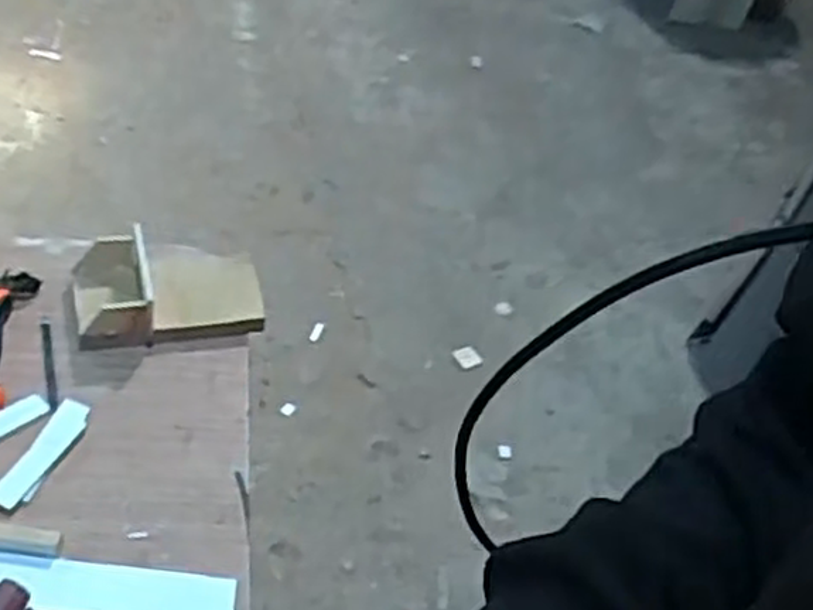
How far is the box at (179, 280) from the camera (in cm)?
89.0
